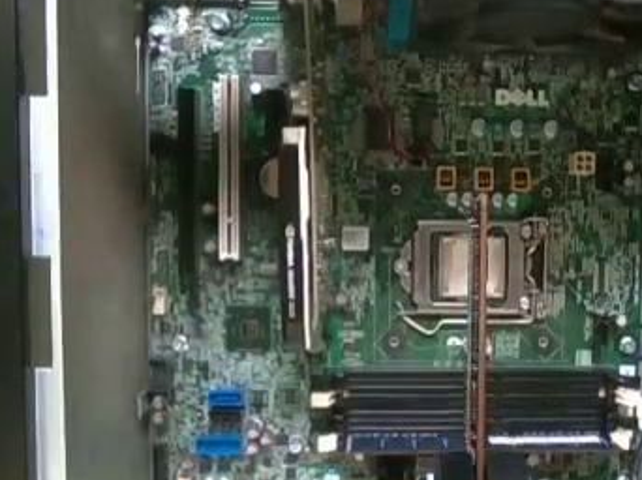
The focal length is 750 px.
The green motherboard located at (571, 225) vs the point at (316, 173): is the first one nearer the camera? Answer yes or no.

No.

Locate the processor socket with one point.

(447, 267)

